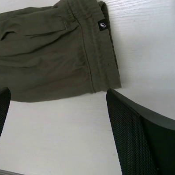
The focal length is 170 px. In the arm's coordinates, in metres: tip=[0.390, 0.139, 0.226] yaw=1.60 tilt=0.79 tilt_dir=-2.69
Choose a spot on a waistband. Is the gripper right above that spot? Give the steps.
Waistband: at (98, 56)
Where the gripper would land: (101, 63)
Error right in the picture ≈ -0.008 m
Error up in the picture ≈ 0.014 m
Picture right, in the arm's axes = (cos(yaw), sin(yaw)) = (cos(1.60), sin(1.60)) = (-0.029, 1.000)
Picture up, in the arm's axes = (-sin(yaw), cos(yaw)) = (-1.000, -0.029)
Move = error right × picture right + error up × picture up = -0.008 × (-0.029, 1.000) + 0.014 × (-1.000, -0.029) = (-0.014, -0.008) m
Target = tip + move = (0.390, 0.139) + (-0.014, -0.008) = (0.376, 0.131) m
Distance to move = √((-0.014)² + (-0.008)²) = 0.016 m
Lined up (within 0.02 m)? 0.016 < 0.02, so yes
